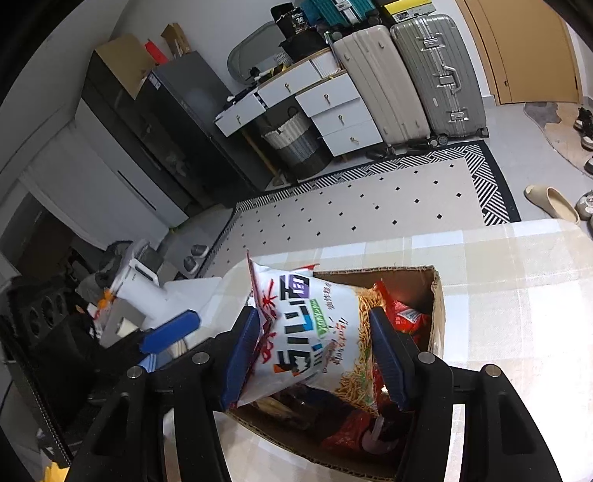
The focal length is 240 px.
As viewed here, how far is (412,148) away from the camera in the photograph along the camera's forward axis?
4.757ft

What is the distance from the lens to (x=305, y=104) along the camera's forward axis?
1.504 m

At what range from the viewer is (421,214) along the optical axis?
3.473 ft

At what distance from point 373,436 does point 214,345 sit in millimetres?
151

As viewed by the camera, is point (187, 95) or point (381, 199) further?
point (187, 95)

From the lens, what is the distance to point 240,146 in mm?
2059

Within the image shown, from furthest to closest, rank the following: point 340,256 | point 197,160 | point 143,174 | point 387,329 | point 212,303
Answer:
1. point 143,174
2. point 197,160
3. point 212,303
4. point 340,256
5. point 387,329

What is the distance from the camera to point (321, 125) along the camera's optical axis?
5.295ft

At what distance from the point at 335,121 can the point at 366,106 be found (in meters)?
0.258

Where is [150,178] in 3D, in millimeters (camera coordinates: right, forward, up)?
(-1958, 2690, 855)

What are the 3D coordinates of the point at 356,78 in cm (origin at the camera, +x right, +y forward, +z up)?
(36.3, 123.5, 104.8)

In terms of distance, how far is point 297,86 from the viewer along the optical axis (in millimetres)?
1387

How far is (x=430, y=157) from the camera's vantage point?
1284 mm

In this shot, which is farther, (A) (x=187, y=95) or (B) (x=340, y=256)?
(A) (x=187, y=95)

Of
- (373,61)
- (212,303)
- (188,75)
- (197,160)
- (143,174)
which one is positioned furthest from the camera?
(143,174)

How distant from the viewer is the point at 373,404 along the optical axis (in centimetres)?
9.7

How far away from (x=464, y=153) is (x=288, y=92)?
4.032ft

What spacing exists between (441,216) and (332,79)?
109.8cm

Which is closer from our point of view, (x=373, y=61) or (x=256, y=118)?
(x=373, y=61)

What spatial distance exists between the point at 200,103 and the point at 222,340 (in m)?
2.263

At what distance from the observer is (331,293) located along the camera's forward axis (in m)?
0.110

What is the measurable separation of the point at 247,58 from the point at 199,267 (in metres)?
1.935

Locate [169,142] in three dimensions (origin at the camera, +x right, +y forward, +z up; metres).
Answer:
(-1.329, 2.085, 1.037)
